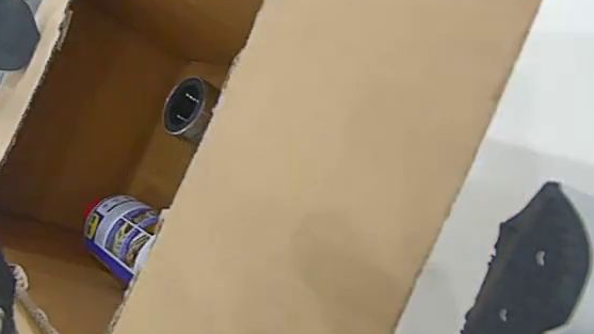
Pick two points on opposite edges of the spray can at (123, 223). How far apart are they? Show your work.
True size ≈ 5.8 cm
Opposite edges: (101, 262), (137, 200)
Size in the image = sqrt((137 - 101)^2 + (262 - 200)^2) = 72 px
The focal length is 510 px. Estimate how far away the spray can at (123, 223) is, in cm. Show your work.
Depth = focal length * true size / size in the image = 510 * 5.8 / 72 = 41.1 cm
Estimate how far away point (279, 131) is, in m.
0.198
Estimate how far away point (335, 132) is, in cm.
17.9
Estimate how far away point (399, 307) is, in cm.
14.4
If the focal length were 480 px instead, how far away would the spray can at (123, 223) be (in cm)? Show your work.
Depth = focal length * true size / size in the image = 480 * 5.8 / 72 = 38.7 cm
